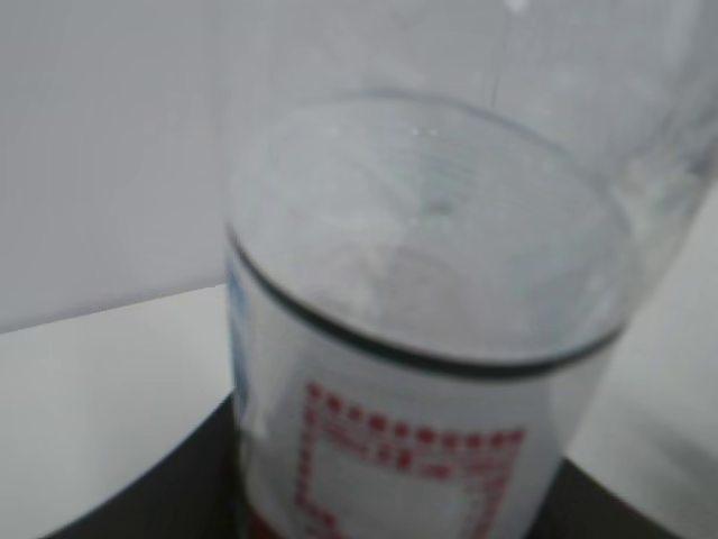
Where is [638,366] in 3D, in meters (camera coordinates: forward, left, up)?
(0.334, -0.168, -0.069)

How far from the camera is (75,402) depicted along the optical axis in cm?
27.5

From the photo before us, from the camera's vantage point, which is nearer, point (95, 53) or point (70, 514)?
point (70, 514)

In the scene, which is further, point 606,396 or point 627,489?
point 606,396

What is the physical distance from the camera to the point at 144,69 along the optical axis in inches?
11.61

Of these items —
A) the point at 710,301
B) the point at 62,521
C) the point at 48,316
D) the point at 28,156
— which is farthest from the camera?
the point at 710,301

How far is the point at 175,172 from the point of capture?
325 mm

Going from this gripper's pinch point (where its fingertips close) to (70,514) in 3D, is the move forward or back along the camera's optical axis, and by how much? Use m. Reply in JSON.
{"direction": "forward", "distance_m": 0.099}

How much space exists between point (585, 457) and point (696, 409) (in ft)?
0.278

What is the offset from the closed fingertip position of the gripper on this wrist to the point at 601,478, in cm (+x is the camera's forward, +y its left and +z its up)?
(13.3, -10.8, -6.8)

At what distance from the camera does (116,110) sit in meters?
0.295

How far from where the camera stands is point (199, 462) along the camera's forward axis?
0.269ft

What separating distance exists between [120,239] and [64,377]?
0.081 metres

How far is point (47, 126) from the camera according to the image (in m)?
0.281

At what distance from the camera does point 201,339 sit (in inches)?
12.85

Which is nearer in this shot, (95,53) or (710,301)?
(95,53)

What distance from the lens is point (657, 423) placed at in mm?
289

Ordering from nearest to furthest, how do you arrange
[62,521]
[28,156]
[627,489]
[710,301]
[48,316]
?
[62,521] < [627,489] < [28,156] < [48,316] < [710,301]

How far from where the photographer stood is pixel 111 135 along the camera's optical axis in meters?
0.298

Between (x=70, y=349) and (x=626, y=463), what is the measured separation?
29.5cm

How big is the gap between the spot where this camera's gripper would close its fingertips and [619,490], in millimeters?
185

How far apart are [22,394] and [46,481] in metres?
0.063

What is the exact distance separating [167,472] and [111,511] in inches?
0.41

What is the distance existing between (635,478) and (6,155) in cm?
33.7

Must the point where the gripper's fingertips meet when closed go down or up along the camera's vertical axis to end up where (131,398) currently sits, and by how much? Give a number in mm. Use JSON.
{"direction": "down", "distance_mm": 38}

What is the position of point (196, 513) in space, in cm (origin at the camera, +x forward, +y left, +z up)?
(6.9, 2.0, -3.3)

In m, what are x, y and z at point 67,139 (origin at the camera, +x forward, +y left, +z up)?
(0.287, 0.150, 0.058)
